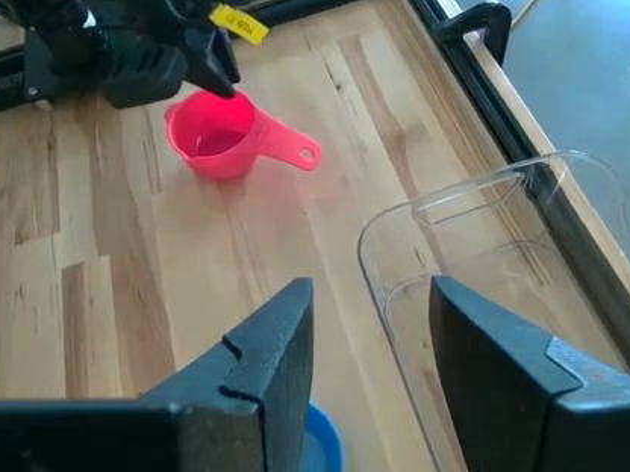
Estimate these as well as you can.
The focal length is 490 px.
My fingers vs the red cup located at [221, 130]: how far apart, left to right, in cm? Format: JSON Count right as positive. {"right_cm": -11.6}
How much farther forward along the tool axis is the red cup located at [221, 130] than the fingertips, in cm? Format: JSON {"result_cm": 37.9}
